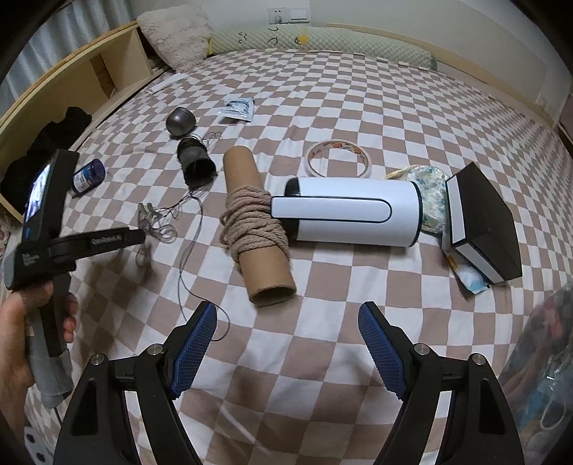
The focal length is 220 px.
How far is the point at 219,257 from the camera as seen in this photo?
232mm

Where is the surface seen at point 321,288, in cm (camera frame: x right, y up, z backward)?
(3.1, -3.9, -20.2)

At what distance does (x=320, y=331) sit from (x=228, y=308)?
0.09 meters

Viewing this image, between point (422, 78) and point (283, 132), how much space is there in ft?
1.88

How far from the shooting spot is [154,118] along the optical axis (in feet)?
1.29

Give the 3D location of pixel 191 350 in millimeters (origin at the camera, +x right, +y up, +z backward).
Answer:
(-39, -42, -75)

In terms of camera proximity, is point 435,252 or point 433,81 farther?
point 433,81

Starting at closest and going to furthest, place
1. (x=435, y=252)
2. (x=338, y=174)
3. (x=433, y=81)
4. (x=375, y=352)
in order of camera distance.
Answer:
1. (x=375, y=352)
2. (x=435, y=252)
3. (x=338, y=174)
4. (x=433, y=81)

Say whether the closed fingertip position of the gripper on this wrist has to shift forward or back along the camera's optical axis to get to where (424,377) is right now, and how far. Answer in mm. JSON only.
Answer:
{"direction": "back", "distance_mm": 78}

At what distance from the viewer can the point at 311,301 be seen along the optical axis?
196mm

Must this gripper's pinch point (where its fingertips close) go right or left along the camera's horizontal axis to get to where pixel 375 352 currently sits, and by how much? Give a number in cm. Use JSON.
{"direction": "right", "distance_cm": 3.6}

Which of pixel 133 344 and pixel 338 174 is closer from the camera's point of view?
pixel 133 344

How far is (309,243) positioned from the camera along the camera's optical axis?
0.741 feet

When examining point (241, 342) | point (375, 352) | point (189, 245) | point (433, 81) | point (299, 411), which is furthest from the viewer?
point (433, 81)

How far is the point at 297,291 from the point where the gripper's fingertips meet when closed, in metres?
0.07

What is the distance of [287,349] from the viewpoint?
0.578 ft

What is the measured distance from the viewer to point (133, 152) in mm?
340

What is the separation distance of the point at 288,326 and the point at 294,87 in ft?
1.59

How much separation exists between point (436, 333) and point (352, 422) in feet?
0.37

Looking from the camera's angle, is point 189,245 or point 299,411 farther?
point 189,245

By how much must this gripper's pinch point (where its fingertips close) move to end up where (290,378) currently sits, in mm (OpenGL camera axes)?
(1, -75, -34)

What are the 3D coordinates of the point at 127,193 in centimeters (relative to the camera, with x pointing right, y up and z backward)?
(-27.4, 9.0, -29.6)

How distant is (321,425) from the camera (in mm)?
139

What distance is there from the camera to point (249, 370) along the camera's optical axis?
169 mm

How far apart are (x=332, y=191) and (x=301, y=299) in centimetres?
10.0

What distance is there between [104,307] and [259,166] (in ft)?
0.95

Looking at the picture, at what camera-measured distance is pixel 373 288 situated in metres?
0.20
